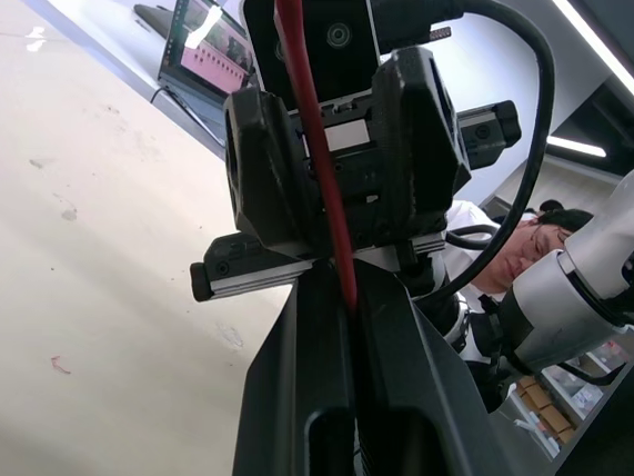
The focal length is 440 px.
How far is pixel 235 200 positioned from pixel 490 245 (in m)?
0.107

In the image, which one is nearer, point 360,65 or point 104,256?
point 360,65

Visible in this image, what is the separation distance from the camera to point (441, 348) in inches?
2.67

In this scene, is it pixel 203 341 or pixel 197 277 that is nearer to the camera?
pixel 197 277

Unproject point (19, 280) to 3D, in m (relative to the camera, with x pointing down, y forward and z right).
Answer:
(0.020, 0.203, -0.142)

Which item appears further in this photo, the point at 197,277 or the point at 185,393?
the point at 185,393

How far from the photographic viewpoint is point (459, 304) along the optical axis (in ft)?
0.897

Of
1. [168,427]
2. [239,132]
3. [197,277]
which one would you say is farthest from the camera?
[168,427]

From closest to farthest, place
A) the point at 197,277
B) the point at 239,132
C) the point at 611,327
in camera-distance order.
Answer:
the point at 239,132 → the point at 197,277 → the point at 611,327

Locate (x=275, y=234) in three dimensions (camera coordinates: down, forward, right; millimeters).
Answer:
(-1, 87, -8)

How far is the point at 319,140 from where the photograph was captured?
7.5 centimetres

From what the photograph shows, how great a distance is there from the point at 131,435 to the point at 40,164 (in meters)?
0.195

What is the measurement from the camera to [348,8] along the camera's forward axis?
14.2 cm

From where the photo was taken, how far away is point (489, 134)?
5.39 inches

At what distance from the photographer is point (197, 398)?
228mm

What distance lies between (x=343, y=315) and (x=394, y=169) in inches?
1.08

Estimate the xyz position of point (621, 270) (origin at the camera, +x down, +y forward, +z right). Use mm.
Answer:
(20, 261, 182)

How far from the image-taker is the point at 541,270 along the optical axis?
0.985ft

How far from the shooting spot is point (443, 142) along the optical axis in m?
0.073

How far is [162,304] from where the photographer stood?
266 millimetres

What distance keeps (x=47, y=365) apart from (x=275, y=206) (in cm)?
16.0

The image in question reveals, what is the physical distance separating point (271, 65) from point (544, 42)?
0.287 feet

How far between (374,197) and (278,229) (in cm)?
4.5
